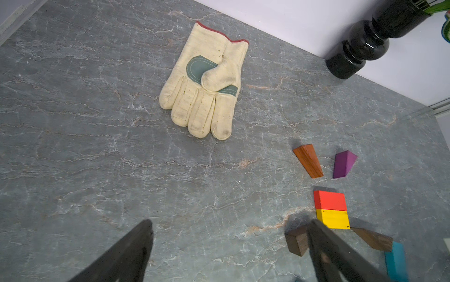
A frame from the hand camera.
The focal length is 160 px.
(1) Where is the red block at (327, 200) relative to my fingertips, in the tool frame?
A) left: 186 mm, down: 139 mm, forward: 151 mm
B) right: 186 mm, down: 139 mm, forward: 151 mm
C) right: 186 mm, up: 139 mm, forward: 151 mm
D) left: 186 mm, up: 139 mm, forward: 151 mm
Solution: B) right: 186 mm, down: 139 mm, forward: 151 mm
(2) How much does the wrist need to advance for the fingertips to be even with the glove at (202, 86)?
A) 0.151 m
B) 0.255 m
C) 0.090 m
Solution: B) 0.255 m
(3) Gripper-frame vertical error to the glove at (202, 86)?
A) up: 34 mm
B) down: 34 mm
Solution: A) up: 34 mm
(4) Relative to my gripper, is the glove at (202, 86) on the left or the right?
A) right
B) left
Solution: B) left
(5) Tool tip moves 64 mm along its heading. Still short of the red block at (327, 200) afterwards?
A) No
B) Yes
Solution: B) Yes
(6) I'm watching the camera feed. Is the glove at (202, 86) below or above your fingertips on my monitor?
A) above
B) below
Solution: A) above
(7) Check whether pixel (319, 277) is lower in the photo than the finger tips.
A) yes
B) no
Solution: A) yes
